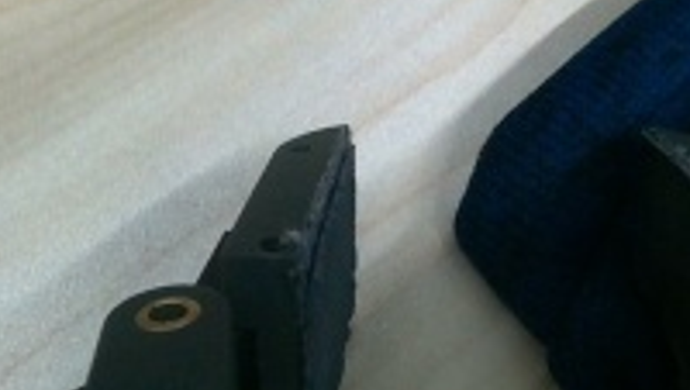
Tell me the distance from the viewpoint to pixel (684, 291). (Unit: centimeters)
About 8.0 cm.
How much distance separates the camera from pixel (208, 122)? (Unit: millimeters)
122 mm from the camera.
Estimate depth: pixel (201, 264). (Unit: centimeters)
Maybe 11.5 cm.
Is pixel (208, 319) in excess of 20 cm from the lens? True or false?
False.
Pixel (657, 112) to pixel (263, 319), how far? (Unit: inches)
2.3 in
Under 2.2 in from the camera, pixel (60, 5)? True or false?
False.
